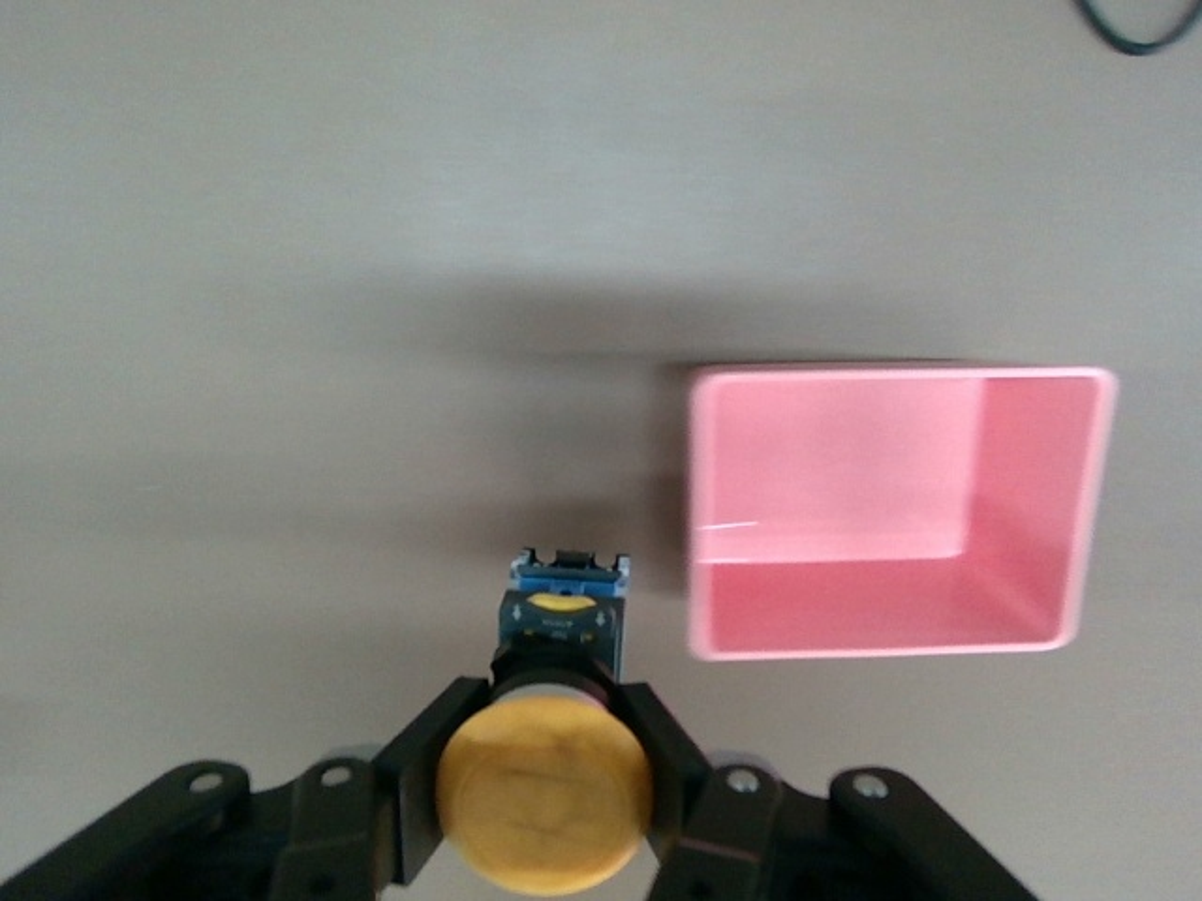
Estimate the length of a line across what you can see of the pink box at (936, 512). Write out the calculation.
Real span ≈ 15.3 cm
Opposite edges: (690, 512), (1094, 512)
Apparent span = 1094 - 690 = 404 px
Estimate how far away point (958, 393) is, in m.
0.324
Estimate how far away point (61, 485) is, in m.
0.325
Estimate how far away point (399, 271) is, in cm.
30.6
